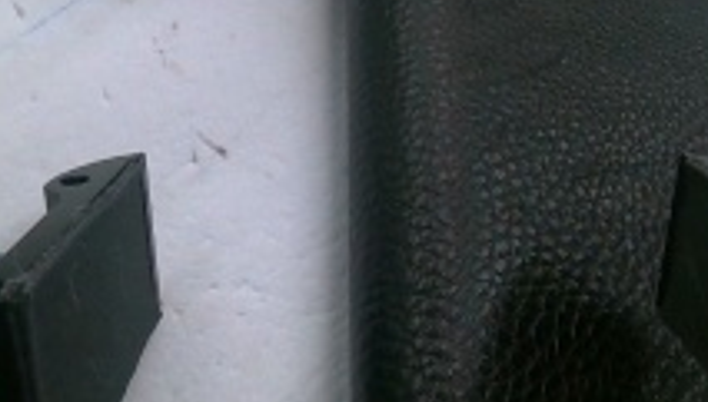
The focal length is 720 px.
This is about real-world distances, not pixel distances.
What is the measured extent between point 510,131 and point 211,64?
0.173 feet

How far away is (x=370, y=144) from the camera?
112 millimetres

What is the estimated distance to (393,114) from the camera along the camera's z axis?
112 millimetres

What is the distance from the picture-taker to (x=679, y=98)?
0.449 ft

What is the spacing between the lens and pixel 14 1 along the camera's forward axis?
4.69 inches

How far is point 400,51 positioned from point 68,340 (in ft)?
0.235

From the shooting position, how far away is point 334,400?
10.5 centimetres

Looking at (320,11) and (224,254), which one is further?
(320,11)

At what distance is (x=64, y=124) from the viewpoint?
0.366 ft

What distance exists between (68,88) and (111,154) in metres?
0.014

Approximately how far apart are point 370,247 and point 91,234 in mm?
43

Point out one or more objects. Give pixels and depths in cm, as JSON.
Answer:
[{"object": "black leather case", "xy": [570, 210], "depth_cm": 11.3}]

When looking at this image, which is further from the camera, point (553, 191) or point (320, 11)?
point (320, 11)

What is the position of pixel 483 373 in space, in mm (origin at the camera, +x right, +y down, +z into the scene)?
(17, 22, 94)

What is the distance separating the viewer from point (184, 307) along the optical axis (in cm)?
10.4

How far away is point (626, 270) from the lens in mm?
111

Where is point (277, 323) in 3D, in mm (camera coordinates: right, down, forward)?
(-11, 18, 108)

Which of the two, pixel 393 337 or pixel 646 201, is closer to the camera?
pixel 393 337
